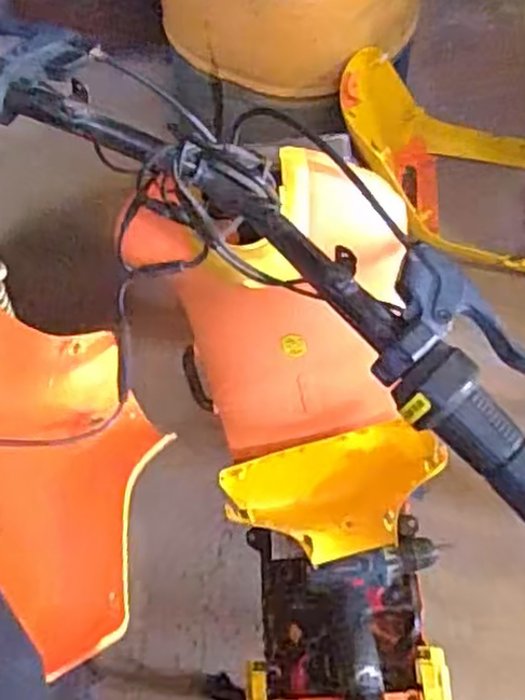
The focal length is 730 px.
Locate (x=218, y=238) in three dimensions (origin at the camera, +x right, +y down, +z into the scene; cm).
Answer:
(-3.4, -8.7, 54.8)

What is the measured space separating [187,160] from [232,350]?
0.55 m

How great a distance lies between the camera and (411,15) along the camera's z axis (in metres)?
1.36

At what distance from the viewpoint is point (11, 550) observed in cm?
57.5

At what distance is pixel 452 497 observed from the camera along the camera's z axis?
136.9cm

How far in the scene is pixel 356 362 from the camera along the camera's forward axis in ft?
3.39

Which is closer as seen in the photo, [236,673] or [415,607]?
[415,607]

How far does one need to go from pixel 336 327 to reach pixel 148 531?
0.61 metres

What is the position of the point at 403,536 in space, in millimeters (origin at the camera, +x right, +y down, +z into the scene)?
(192, 239, 1091)

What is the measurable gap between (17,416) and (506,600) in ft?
3.21

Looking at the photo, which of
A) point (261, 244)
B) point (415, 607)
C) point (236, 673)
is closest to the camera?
point (261, 244)

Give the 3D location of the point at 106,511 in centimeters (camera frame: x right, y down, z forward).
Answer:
(-11.7, 11.2, 58.6)

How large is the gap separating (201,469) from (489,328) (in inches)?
39.00

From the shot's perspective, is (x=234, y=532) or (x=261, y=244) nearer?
(x=261, y=244)

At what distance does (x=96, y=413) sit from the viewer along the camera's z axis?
1.972 feet

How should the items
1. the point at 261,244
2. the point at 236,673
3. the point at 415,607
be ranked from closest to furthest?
the point at 261,244
the point at 415,607
the point at 236,673

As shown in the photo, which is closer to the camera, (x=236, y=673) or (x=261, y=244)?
(x=261, y=244)

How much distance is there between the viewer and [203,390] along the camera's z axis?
113.5 cm

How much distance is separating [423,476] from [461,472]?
0.33m

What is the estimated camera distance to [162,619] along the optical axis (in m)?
1.36

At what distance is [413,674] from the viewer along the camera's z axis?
3.598ft

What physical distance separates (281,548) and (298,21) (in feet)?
2.84

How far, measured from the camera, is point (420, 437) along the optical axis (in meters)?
1.09
